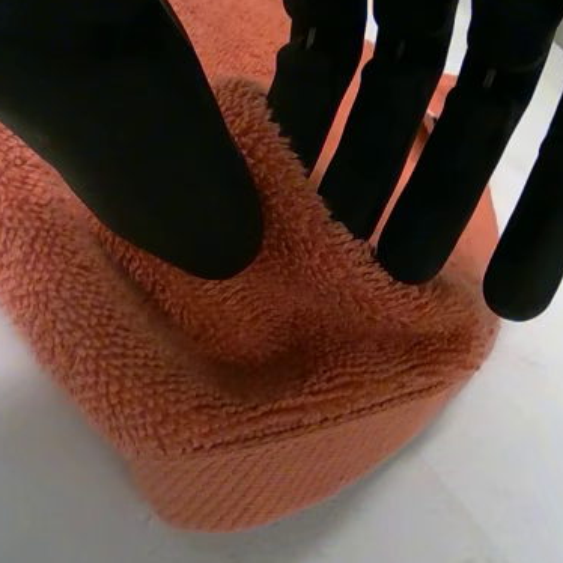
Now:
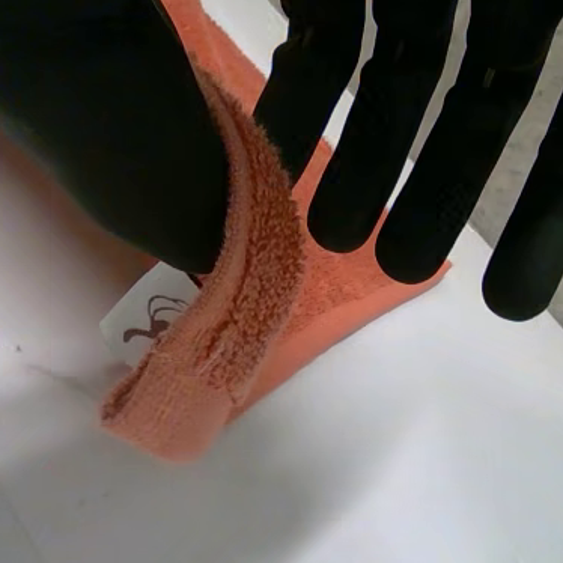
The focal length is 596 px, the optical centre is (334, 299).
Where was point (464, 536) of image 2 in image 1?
out of view
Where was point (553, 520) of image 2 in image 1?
out of view
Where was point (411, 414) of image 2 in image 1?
out of view
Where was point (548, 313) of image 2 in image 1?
out of view
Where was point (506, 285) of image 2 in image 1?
on the gripper
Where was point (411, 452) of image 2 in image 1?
out of view
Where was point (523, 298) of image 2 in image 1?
on the gripper
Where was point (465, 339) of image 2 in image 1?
out of view
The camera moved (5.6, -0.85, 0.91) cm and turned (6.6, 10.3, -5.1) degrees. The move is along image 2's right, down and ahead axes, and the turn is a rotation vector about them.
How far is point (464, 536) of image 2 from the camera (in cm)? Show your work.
Same point in image 1: out of view, so can't triangulate
Depth: about 24.8 cm
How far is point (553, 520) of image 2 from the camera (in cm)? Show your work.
Same point in image 1: out of view, so can't triangulate
Depth: about 30.6 cm
